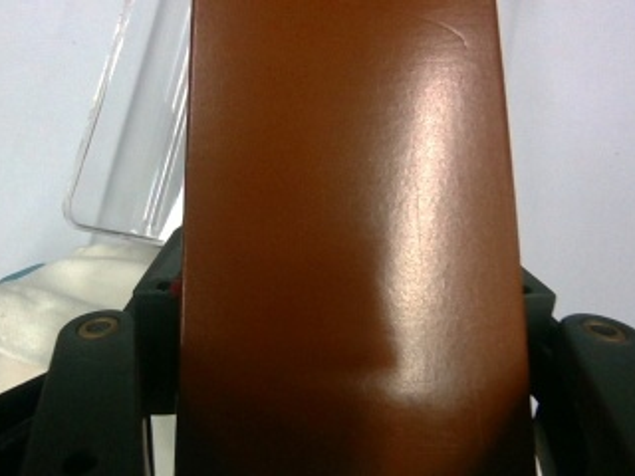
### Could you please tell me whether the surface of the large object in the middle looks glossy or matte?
Glossy, with a bright reflection

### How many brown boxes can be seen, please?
There is one brown box.

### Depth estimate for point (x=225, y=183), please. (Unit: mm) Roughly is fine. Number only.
72

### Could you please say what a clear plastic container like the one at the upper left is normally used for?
Holding or storing items

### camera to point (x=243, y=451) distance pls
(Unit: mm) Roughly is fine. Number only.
67

